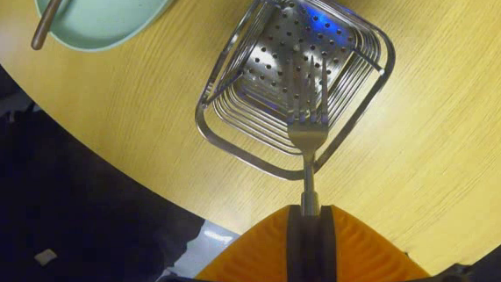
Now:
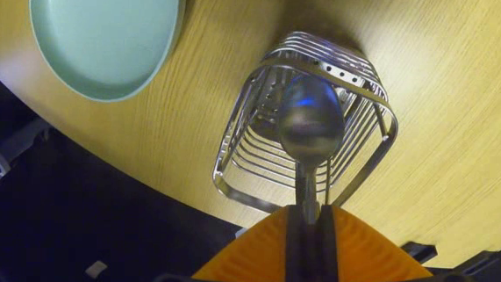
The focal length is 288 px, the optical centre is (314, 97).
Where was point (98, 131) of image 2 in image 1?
[69, 97]
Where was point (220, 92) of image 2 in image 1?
[204, 61]
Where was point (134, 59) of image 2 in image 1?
[126, 19]
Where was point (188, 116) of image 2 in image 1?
[165, 83]
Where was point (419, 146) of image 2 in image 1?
[396, 133]
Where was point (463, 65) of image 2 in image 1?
[441, 52]
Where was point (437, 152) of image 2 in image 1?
[413, 141]
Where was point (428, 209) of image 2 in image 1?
[403, 209]
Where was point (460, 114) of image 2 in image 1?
[437, 102]
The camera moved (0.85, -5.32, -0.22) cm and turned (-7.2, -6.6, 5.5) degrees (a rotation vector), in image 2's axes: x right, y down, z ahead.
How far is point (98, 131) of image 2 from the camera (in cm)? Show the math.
Same point in image 1: (69, 97)
Lens distortion: too large to triangulate
Depth ≈ 27.3 cm
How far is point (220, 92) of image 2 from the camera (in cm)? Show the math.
Same point in image 1: (204, 61)
Lens distortion: too large to triangulate
Depth ≈ 23.7 cm
